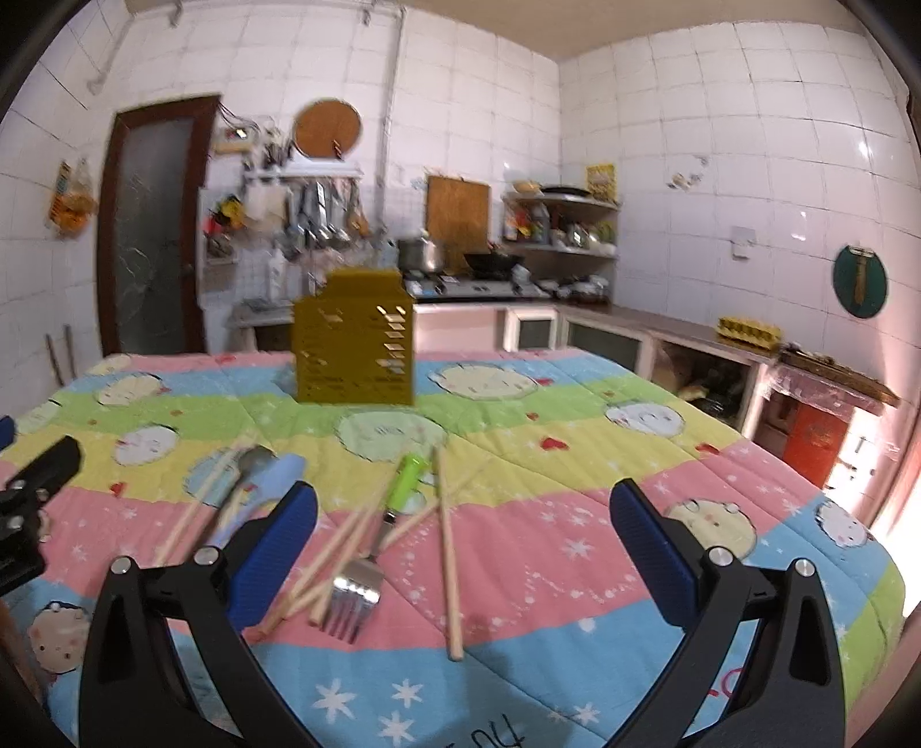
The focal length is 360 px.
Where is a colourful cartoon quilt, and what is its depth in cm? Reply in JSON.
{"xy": [567, 640], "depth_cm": 14.0}
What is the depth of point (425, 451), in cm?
33.0
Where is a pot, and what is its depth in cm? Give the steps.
Location: (423, 255)
Opposite edges: (398, 254), (443, 251)
Size in the image = sqrt((443 - 398)**2 + (254 - 251)**2) = 45 px
True size ~ 20.4 cm
Distance from the camera = focal length * true size / size in the image = 360 * 20.4 / 45 = 163.2 cm
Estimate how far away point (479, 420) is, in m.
0.390
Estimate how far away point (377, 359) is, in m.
0.416
